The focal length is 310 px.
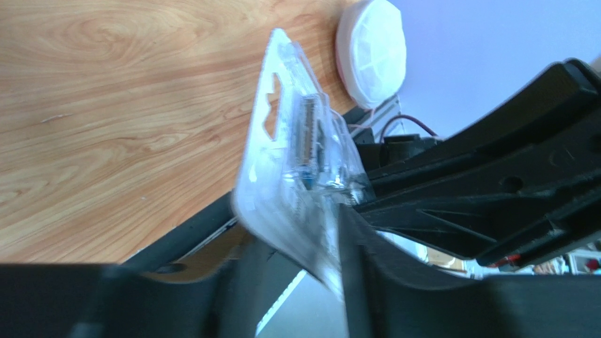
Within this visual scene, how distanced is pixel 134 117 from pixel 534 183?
0.271 m

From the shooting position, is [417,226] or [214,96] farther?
[214,96]

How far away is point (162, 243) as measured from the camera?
0.898 ft

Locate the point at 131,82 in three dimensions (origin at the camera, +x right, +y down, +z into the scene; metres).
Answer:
(-0.142, -0.073, 0.248)

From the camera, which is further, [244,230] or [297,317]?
[297,317]

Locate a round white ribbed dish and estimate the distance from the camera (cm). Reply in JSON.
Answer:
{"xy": [373, 49], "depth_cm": 47.0}

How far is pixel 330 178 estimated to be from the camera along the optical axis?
13.9 centimetres

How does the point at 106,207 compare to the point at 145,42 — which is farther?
the point at 145,42

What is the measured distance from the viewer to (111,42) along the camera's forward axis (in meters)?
0.237

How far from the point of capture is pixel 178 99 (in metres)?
0.282

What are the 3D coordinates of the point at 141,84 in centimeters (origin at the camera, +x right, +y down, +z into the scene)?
(-13.8, -7.4, 25.5)

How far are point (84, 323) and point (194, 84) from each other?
29.7 centimetres

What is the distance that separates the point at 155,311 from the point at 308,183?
0.092 metres

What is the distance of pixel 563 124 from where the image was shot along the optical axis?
0.137 m

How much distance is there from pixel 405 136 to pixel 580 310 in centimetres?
45.0

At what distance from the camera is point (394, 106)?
2.422 feet

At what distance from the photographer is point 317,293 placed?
45.2 cm

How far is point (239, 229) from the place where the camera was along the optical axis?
10.5 cm
